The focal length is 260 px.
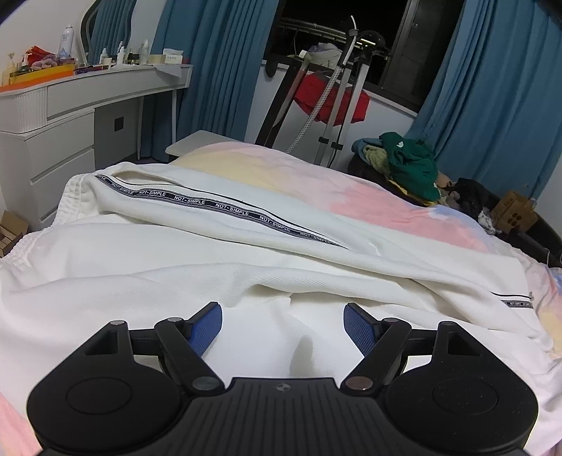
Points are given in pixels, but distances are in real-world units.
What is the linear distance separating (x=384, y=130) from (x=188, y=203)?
1.671 metres

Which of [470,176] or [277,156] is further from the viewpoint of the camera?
[470,176]

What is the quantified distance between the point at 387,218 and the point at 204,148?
0.425 meters

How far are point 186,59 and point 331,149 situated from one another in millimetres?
1248

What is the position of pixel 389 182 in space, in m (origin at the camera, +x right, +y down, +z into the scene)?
(0.553, -0.325, 1.296)

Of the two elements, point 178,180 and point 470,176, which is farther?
point 470,176

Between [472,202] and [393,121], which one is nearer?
[472,202]

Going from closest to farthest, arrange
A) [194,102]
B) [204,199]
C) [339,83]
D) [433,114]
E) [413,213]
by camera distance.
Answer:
[204,199] < [413,213] < [339,83] < [433,114] < [194,102]

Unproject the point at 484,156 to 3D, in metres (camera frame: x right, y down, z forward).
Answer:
(1.453, -0.635, 1.423)

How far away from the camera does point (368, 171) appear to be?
4.394 ft

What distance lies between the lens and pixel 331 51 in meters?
1.752

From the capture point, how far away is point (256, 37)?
51.10 inches

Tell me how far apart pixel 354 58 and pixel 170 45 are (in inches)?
52.85

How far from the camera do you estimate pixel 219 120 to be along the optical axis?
5.414 feet

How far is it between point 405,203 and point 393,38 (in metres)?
1.573

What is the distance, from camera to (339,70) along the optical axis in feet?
3.229

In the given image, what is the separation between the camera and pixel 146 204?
27.0 centimetres

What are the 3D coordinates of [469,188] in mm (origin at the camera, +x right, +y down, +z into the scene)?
(1120, -340, 1285)

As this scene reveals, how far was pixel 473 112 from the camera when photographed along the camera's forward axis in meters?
1.269

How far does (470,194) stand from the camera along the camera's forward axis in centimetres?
125.5

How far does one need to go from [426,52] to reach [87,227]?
208.8 centimetres

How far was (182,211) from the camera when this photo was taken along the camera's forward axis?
0.894 feet

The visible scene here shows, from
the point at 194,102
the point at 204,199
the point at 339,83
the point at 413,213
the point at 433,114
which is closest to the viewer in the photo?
the point at 204,199
